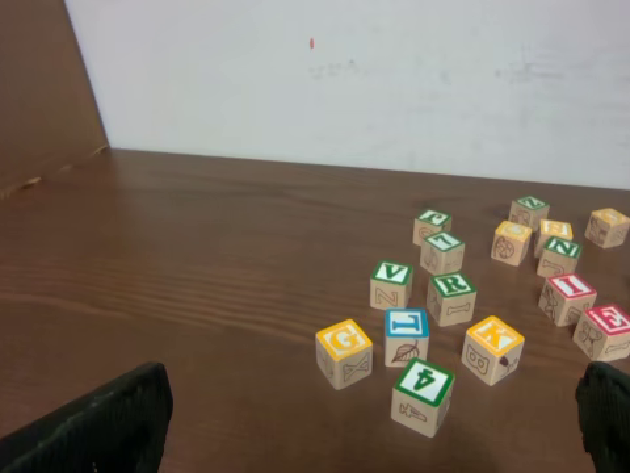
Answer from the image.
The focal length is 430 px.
<question>Which horizontal and vertical shift centers the end effector on the cube located at column 421, row 394? I need it in inches.</question>
<answer>right: 1.2 inches, down: 4.9 inches</answer>
